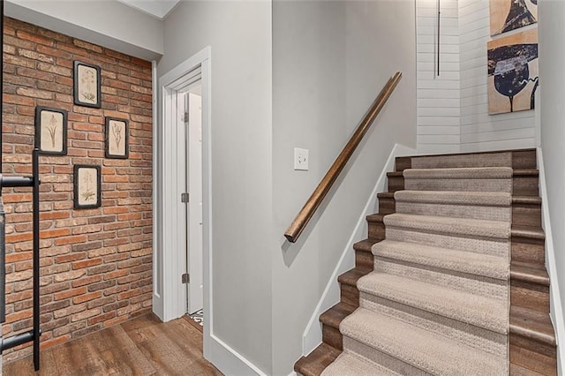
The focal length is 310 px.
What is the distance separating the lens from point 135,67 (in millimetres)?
2738

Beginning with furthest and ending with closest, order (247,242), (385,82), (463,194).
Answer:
(385,82) → (463,194) → (247,242)

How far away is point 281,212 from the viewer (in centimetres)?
168

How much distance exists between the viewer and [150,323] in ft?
8.61

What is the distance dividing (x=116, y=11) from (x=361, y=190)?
7.71 feet

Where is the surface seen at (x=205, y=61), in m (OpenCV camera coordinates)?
(-0.53, -0.88, 2.13)

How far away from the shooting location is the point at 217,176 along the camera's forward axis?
2.02 m

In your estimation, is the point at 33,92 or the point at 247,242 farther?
the point at 33,92

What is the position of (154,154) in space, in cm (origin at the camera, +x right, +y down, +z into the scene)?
(-115, -31, 279)

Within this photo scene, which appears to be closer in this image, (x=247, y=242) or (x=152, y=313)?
(x=247, y=242)

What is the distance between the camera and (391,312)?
1787 mm

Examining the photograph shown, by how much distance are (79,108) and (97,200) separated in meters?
0.73

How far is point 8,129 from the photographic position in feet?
6.79

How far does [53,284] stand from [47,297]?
88 millimetres

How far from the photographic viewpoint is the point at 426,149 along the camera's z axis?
11.7 ft

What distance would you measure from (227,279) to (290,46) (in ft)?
4.74

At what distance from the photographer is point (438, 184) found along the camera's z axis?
2436 millimetres

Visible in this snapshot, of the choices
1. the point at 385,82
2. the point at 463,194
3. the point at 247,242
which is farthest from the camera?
the point at 385,82

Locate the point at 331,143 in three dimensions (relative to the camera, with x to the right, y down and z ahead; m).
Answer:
(0.32, -0.29, 2.03)

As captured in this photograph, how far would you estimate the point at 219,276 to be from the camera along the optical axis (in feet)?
6.63

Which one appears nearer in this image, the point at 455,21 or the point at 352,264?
the point at 352,264

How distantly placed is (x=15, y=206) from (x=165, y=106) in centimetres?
129

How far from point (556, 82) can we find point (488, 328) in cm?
115
